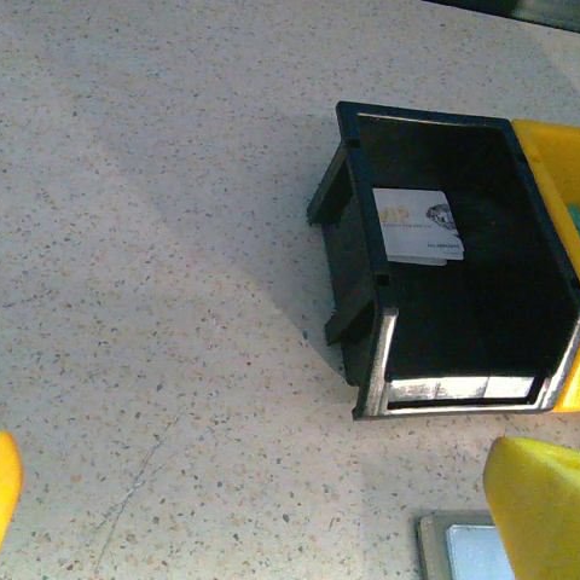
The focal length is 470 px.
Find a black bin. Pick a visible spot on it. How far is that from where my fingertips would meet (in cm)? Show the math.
Where the fingertips would meet: at (250, 462), depth ≈ 9.3 cm
Black bin: at (479, 332), depth ≈ 30.8 cm
Ahead = object depth − fingertip depth = 30.8 − 9.3 = 21.5 cm
Right of the fingertips ≈ 15.4 cm
Down from the fingertips ≈ -0.6 cm
Straight-line distance = √(ahead² + right² + down²) = √(21.5² + 15.4² + (-0.6)²) = 26.5 cm
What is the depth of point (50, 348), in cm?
26.5
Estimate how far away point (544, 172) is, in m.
0.286
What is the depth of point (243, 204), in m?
0.335
